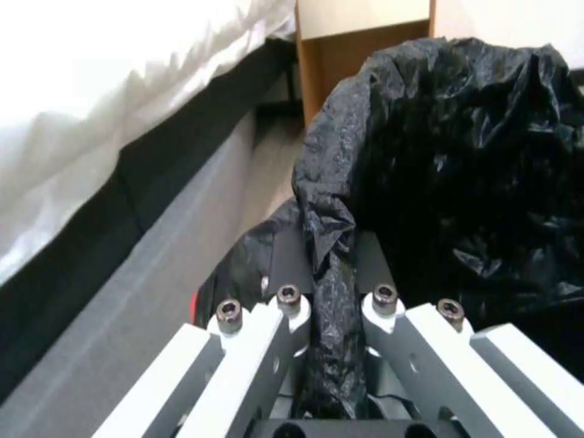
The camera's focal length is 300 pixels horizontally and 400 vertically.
Of the surface at <59, 323> and the surface at <125, 289>, the camera is farther from the surface at <125, 289>.
The surface at <288, 75> sits 50.0 in from the camera.
Of the pair the surface at <486, 112> and the surface at <255, 265>, the one farther out is the surface at <486, 112>.
Looking through the camera, the surface at <345, 258> is about 4.1 in away.
The range from the camera to the surface at <82, 389> is 12.9 in.
As the crow flies, the surface at <82, 389> to the surface at <125, 289> is 3.7 in.
